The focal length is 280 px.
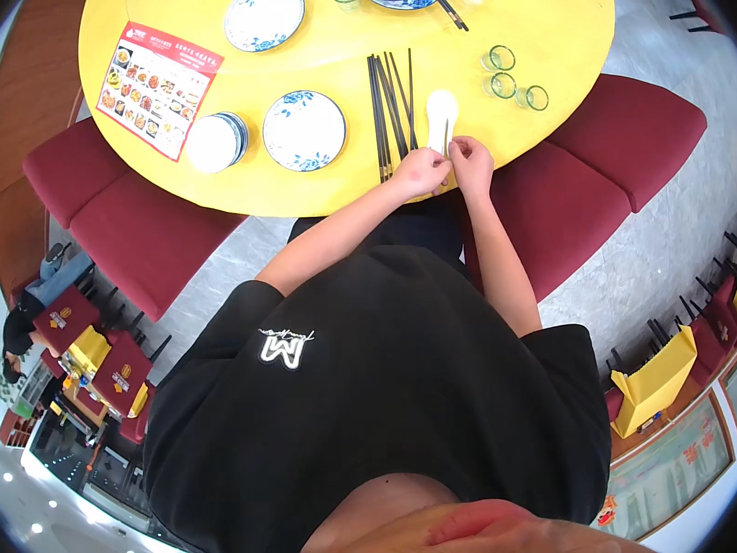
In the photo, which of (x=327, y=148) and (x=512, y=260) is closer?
(x=512, y=260)

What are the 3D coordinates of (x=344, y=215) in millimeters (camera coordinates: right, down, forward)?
(-32, -83, 380)

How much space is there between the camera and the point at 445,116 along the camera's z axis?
1.512ft

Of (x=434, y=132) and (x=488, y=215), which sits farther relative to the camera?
(x=434, y=132)

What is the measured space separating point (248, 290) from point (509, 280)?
0.36 m

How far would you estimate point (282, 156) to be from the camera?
511mm

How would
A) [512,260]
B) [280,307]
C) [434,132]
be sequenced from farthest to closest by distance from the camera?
[434,132], [512,260], [280,307]

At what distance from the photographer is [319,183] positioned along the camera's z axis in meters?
0.56

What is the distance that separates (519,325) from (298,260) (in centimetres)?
32.0

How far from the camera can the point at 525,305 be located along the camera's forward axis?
0.37 meters

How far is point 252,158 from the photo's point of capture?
0.53 meters

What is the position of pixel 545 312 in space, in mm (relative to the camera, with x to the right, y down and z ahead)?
(1189, 246, 1622)

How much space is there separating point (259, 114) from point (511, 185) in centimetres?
53.9

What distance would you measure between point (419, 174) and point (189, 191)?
21.34 inches

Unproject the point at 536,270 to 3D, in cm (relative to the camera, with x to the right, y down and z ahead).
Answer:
(30.6, -0.9, 45.0)

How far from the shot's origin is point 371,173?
0.55 metres

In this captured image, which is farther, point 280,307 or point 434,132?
point 434,132

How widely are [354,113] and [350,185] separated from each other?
0.496 feet

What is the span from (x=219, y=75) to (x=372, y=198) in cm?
44.3

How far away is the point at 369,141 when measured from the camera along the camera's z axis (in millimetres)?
511

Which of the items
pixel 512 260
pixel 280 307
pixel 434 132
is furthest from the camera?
pixel 434 132

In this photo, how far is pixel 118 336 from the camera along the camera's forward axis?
143.5 centimetres

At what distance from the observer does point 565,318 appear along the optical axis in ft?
5.19
